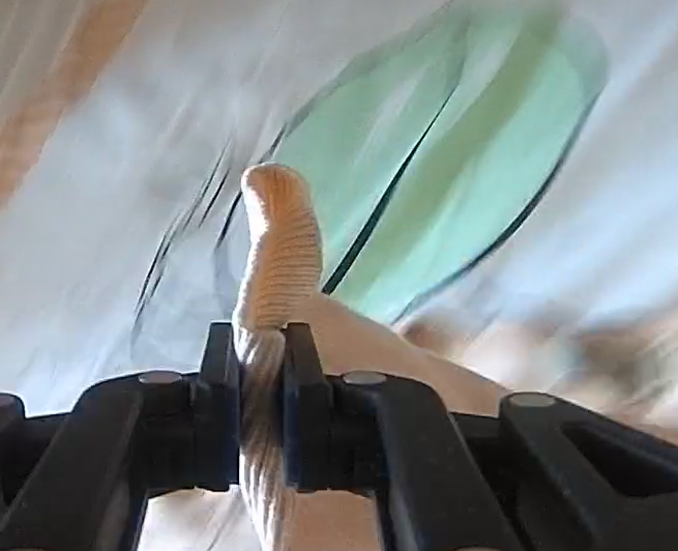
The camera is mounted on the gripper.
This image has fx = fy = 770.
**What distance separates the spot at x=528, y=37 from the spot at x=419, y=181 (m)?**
0.121 metres

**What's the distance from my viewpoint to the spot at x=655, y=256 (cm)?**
30.7 centimetres

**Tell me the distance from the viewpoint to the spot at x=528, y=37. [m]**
0.442 metres

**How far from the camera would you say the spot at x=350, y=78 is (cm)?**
52.2 centimetres

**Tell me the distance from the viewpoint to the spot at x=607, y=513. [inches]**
2.7 inches

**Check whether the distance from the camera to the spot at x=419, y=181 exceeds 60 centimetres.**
no

